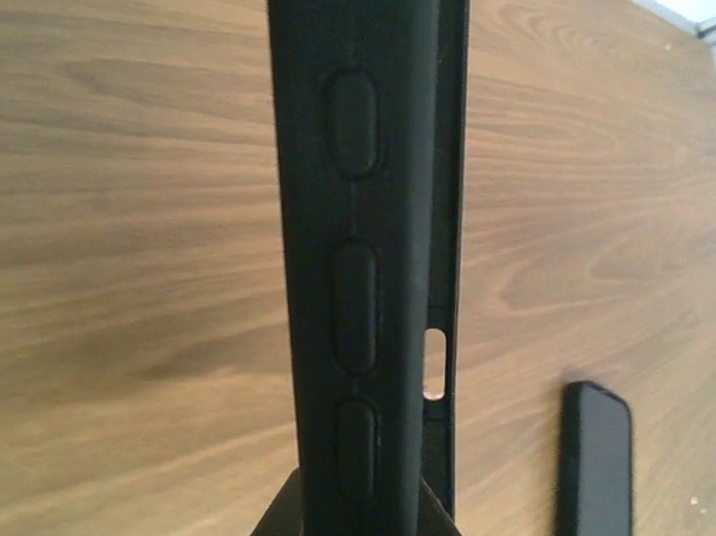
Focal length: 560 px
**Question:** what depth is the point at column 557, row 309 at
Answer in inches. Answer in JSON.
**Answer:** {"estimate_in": 13.2}

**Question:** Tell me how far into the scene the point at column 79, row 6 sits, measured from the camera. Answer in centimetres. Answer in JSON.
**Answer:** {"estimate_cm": 16.9}

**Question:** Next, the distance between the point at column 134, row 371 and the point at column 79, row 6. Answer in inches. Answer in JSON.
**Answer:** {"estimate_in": 4.4}

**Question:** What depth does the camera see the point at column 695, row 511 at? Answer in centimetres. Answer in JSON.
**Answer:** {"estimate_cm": 43.6}

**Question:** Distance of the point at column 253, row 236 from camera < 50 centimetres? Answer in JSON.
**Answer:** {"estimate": true}

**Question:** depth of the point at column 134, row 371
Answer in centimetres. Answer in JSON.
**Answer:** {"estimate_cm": 16.0}

